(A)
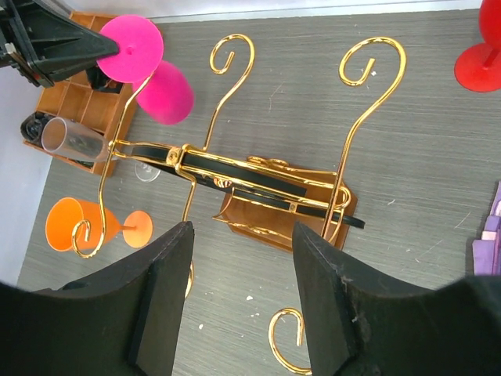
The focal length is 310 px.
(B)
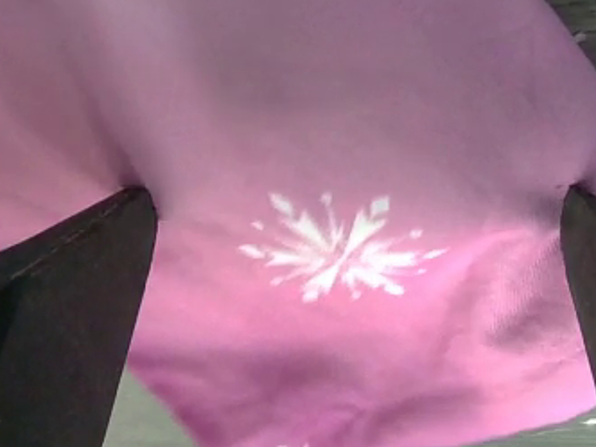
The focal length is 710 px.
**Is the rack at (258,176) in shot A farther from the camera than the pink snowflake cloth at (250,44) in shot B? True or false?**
True.

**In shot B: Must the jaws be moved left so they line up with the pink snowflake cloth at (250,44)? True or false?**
True.

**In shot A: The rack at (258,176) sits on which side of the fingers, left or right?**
Right.

